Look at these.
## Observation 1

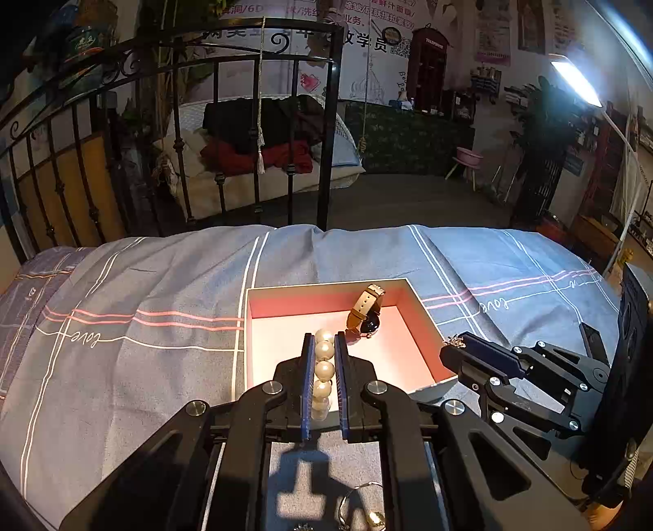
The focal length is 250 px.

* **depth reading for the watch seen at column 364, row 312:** 26.2cm.
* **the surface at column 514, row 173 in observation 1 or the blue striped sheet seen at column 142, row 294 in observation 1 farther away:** The surface at column 514, row 173 in observation 1.
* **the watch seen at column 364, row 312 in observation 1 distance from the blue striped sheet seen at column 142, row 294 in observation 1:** 30.3cm.
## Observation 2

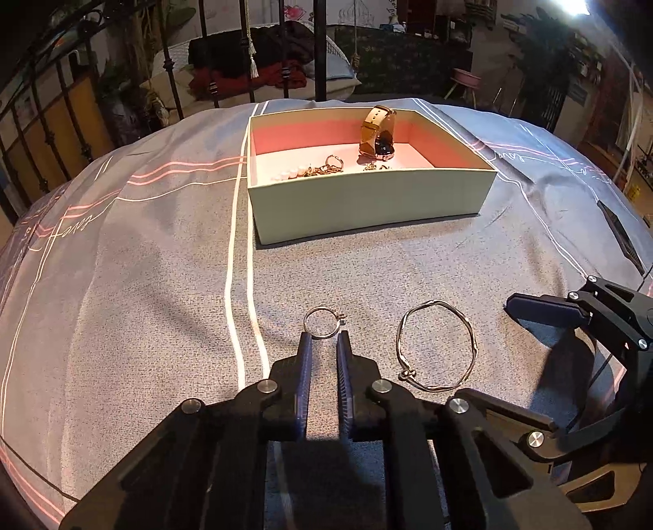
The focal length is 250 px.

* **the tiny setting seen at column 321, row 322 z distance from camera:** 13.2cm.
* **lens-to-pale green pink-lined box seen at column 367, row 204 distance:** 16.3cm.
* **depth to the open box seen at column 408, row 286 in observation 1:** 30.2cm.
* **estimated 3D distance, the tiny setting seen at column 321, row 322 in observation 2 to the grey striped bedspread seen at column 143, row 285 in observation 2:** 12.4cm.
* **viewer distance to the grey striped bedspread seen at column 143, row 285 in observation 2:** 13.8cm.
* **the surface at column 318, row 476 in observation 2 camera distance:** 8.2cm.
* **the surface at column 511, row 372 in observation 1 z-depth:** 12.3cm.
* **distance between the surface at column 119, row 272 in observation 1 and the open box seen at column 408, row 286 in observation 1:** 44.7cm.
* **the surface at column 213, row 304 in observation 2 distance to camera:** 13.4cm.
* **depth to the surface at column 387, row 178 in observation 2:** 14.9cm.
